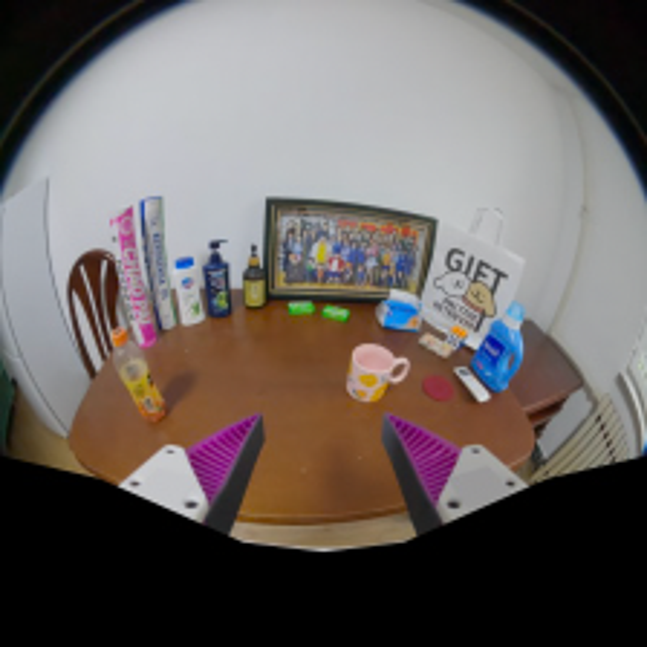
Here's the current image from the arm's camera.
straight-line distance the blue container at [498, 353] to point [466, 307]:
21.1 centimetres
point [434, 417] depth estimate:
51.6 centimetres
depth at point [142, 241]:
51.1 centimetres
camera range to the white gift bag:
69.4 centimetres
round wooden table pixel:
[290, 391]
